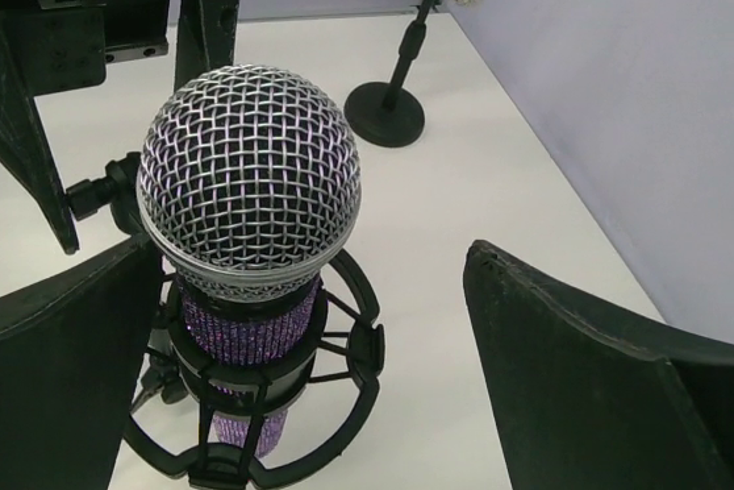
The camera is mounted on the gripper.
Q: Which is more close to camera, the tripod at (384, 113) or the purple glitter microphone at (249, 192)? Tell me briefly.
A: The purple glitter microphone is in front.
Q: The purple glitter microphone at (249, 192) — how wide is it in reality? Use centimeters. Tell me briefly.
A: Roughly 5 cm.
